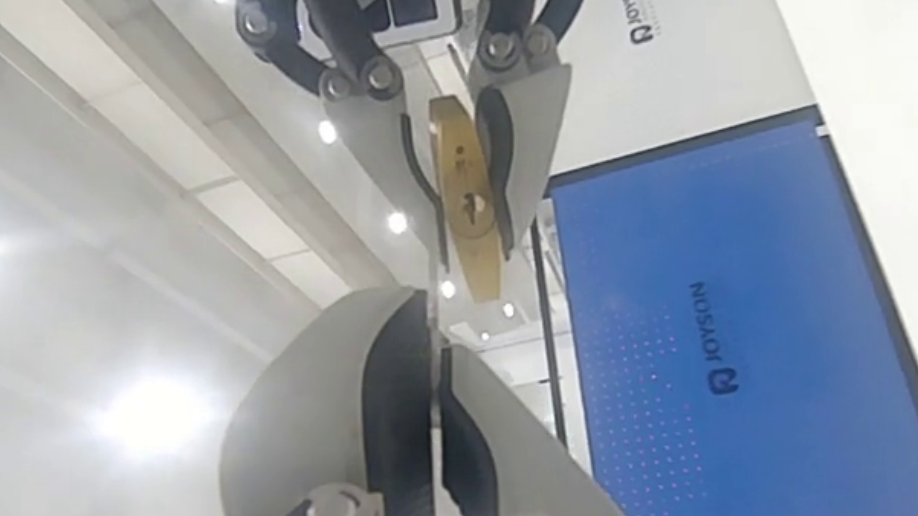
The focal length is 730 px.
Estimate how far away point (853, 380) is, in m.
2.091
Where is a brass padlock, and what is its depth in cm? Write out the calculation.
Pixel: (465, 214)
Endpoints: (446, 96), (487, 303)
Size in pixels = √((487 − 446)² + (303 − 96)²) = 211 px
Actual size ≈ 4.9 cm
Distance from the camera = focal length × actual size ÷ size in pixels = 730 × 4.9 ÷ 211 = 17.0 cm
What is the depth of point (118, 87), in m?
4.789
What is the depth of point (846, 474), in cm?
200.4
